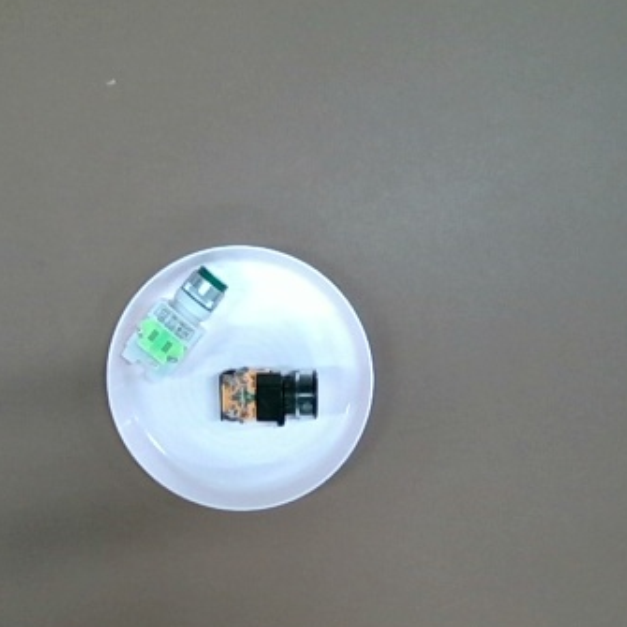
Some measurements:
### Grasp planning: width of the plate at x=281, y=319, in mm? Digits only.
185

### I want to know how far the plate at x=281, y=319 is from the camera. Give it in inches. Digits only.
20.0

